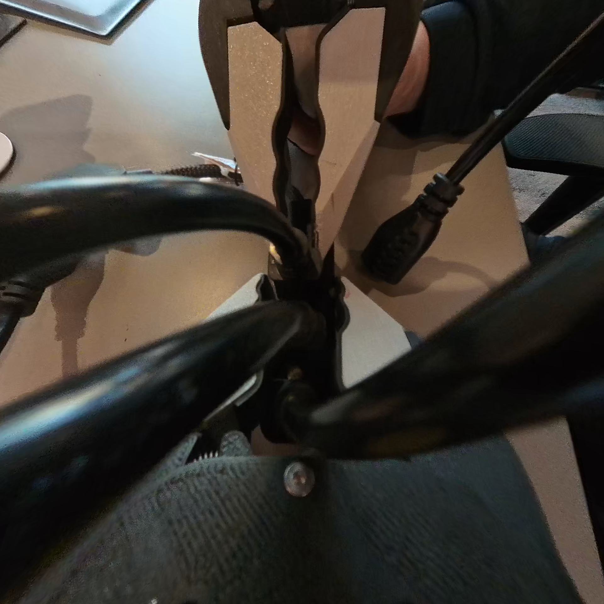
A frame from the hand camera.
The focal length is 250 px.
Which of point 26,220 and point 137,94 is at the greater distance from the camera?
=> As for point 26,220 and point 137,94, the farther away is point 137,94.
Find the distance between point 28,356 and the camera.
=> The range from the camera to point 28,356 is 15.2 cm.
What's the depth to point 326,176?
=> From the look of it, point 326,176 is 10.9 cm from the camera.
